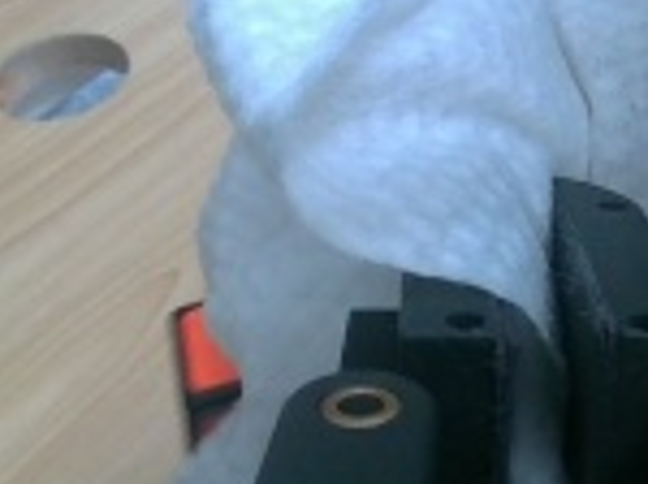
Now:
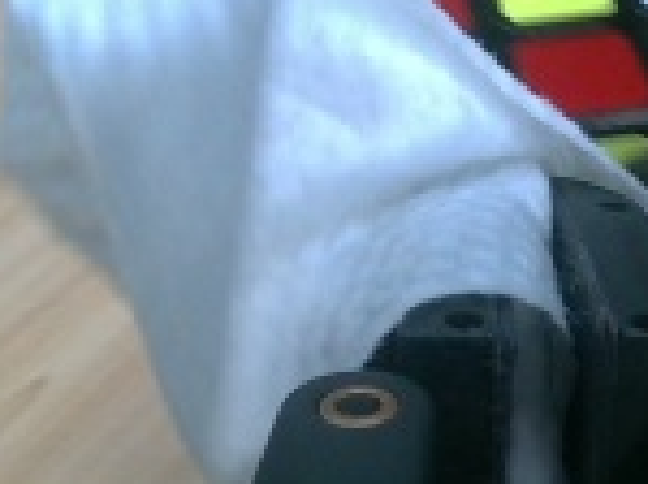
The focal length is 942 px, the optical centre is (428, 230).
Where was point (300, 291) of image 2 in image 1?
out of view
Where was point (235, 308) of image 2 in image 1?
out of view
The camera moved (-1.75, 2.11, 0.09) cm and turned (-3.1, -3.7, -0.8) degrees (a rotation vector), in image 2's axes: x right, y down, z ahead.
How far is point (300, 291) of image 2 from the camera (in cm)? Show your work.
Match in image 1: out of view, so can't triangulate
Depth by eye: about 9.1 cm
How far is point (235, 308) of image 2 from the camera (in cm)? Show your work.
Match in image 1: out of view, so can't triangulate
Depth by eye: about 9.4 cm
